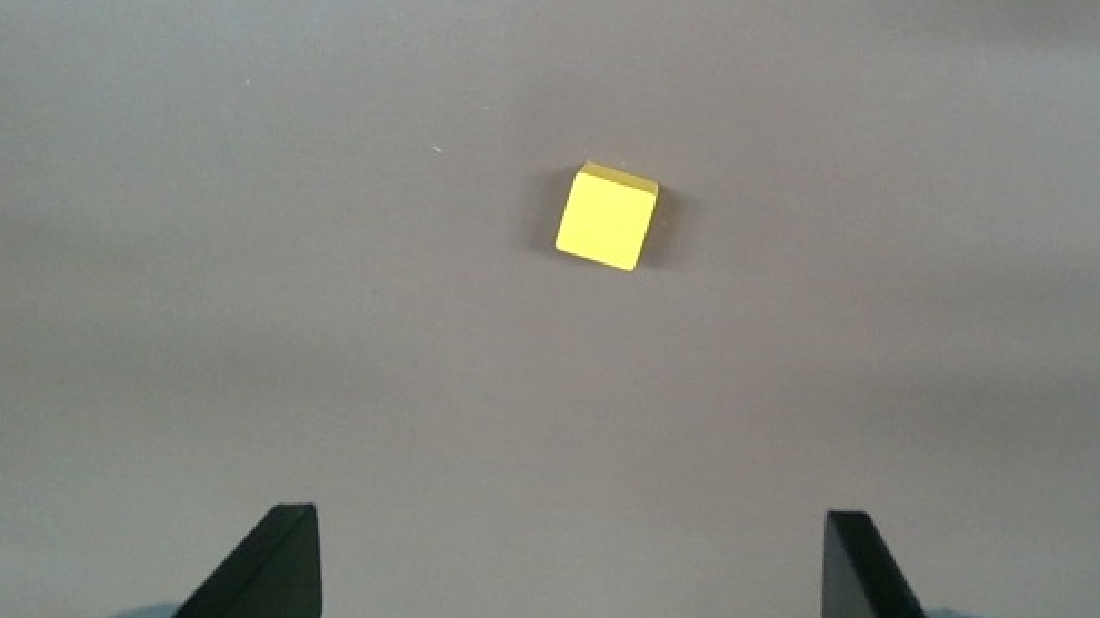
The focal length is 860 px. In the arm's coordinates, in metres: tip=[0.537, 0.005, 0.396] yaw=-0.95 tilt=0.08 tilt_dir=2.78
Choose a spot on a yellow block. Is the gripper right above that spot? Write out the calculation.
Yellow block: at (603, 227)
Spot straight below the gripper: (657, 211)
Error right in the picture ≈ -0.030 m
Error up in the picture ≈ -0.003 m
Picture right, in the arm's axes = (cos(yaw), sin(yaw)) = (cos(-0.95), sin(-0.95)) = (0.582, -0.813)
Picture up, in the arm's axes = (-sin(yaw), cos(yaw)) = (0.813, 0.582)
Move = error right × picture right + error up × picture up = -0.030 × (0.582, -0.813) + (-0.003) × (0.813, 0.582) = (-0.020, 0.023) m
Goal = tip + move = (0.537, 0.005) + (-0.020, 0.023) = (0.517, 0.028) m
Distance to move = √((-0.020)² + 0.023²) = 0.030 m
Lined up (within 0.02 m)? 0.030 ≥ 0.02, so no
